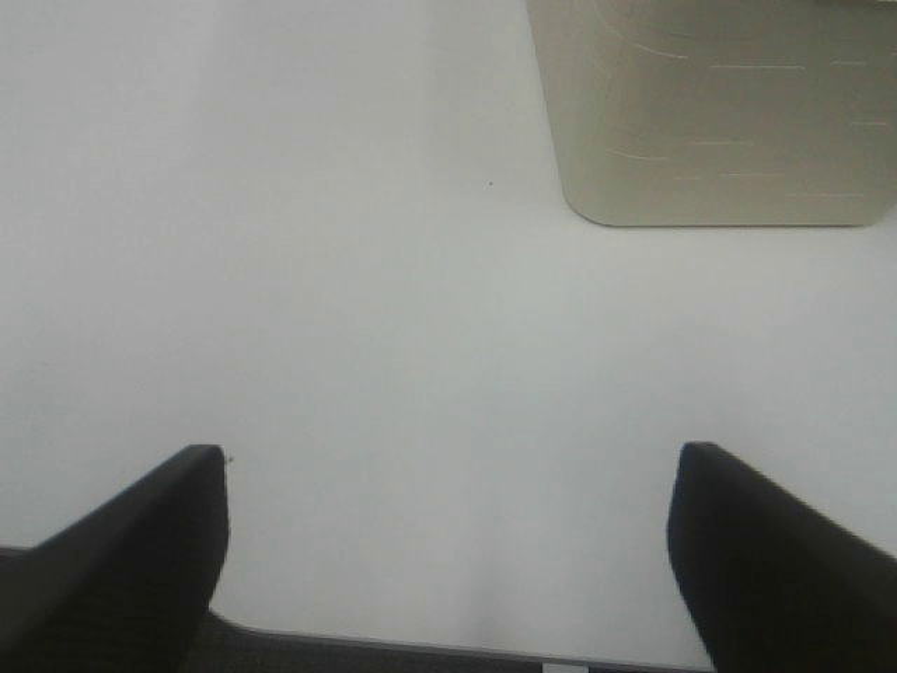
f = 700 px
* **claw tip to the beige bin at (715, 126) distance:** 26.7 centimeters
